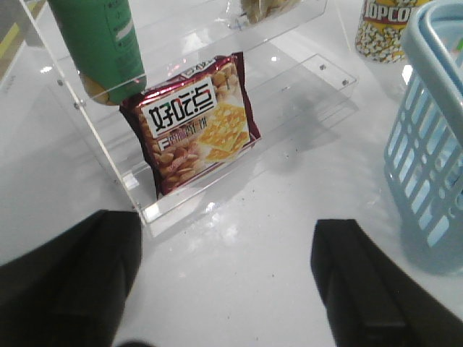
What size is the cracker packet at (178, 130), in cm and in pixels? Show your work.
Actual span ~ 13.6 cm
Edge pixels: (141, 148), (247, 98)
Apparent span = sqrt((247 - 141)**2 + (148 - 98)**2) = 117 px
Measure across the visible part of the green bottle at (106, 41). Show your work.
Actual span ~ 6.4 cm
Edge pixels: (72, 57), (134, 30)
Apparent span = sqrt((134 - 72)**2 + (57 - 30)**2) = 68 px
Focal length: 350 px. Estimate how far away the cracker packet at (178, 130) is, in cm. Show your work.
Distance from the camera = focal length * actual span / apparent span = 350 * 13.6 / 117 = 40.7 cm
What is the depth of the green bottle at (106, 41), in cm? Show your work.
Distance from the camera = focal length * actual span / apparent span = 350 * 6.4 / 68 = 32.9 cm
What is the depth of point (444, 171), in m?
0.312
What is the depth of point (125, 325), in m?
0.337
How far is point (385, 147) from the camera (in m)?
0.435
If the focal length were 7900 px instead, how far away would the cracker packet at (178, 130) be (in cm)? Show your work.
Distance from the camera = focal length * actual span / apparent span = 7900 * 13.6 / 117 = 918.3 cm
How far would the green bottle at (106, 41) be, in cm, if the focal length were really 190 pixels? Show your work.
Distance from the camera = focal length * actual span / apparent span = 190 * 6.4 / 68 = 17.9 cm
